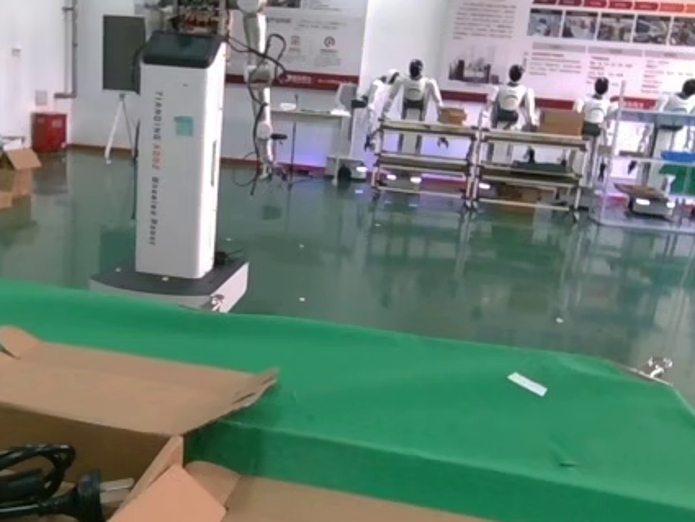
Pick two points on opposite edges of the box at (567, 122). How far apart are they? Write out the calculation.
Real size ≈ 35.6 cm
Opposite edges: (541, 120), (583, 124)
Size in the image = √((583 − 541)² + (124 − 120)²) = 42 px
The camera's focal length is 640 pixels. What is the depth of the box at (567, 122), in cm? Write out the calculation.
Distance from the camera = focal length × real size / size in the image = 640 × 35.6 / 42 = 542.5 cm
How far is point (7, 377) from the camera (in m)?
0.571
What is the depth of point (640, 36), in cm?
596.0
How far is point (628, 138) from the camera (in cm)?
582.1
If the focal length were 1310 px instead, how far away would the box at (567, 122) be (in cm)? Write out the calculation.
Distance from the camera = focal length × real size / size in the image = 1310 × 35.6 / 42 = 1110.4 cm
